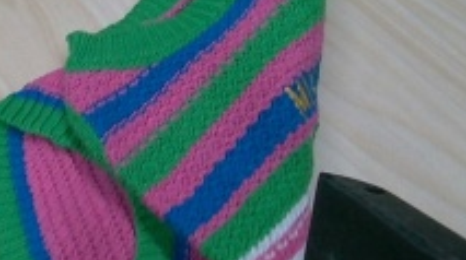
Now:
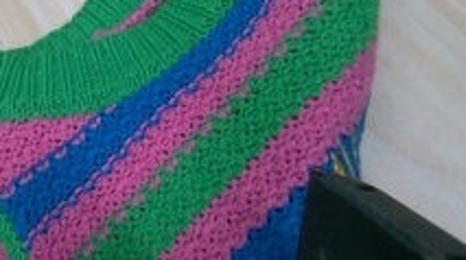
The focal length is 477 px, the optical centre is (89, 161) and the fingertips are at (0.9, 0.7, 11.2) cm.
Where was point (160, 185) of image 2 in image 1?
[188, 108]
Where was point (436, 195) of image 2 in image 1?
[370, 126]
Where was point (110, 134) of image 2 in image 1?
[155, 79]
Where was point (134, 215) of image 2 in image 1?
[172, 126]
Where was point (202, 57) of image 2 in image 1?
[214, 32]
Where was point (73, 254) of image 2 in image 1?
[133, 147]
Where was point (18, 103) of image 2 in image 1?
[94, 60]
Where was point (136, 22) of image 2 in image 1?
[170, 16]
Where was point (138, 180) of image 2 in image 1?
[174, 106]
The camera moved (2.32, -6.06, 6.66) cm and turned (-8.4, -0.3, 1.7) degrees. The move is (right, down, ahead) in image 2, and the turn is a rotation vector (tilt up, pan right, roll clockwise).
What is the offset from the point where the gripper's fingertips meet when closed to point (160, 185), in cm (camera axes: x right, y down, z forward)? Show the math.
Match in image 1: (188, 108)
Lens distortion: small
Corrected for the turn = (188, 108) rotated by (8.4, 0.3, -1.7) degrees = (191, 32)
Shift in y = 32 − 185 = -153 px
Pixels from centre = 32 − 161 = -129 px
Depth = (focal length × move down − pixels from centre × move ahead) ÷ shift = (477 × (-6.06) − (-129) × 6.66) ÷ (-153) = (-2890.62 − (-859.14)) ÷ (-153) = -2031.48 ÷ (-153) = 13.3 cm
Right of the camera = (x − centre x) × depth ÷ focal length = (160 − 89) × 13.3 ÷ 477 = 2.0 cm
Down from the camera = (y − centre y) × depth ÷ focal length = (185 − 161) × 13.3 ÷ 477 = 0.7 cm
Offset = (right, down, depth) − fingertips = (2.0, 0.7, 13.3) − (0.9, 0.7, 11.2) = (1.1, 0.0, 2.1) cm
Is that point where the fingertips would close? no
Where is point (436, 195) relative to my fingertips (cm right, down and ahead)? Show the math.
Match in image 1: (370, 126)
Lens distortion: small
Corrected for the turn = (370, 126) rotated by (8.4, 0.3, -1.7) degrees = (378, 46)
Shift in y = 46 − 195 = -149 px
Pixels from centre = 46 − 161 = -115 px
Depth = (focal length × move down − pixels from centre × move ahead) ÷ shift = (477 × (-6.06) − (-115) × 6.66) ÷ (-149) = (-2890.62 − (-765.9)) ÷ (-149) = -2124.72 ÷ (-149) = 14.3 cm
Right of the camera ≈ 10.6 cm
Down from the camera ≈ 1.0 cm
Offset = (right, down, depth) − fingertips = (10.6, 1.0, 14.3) − (0.9, 0.7, 11.2) = (9.7, 0.3, 3.1) cm
Is that point where the fingertips would close? no
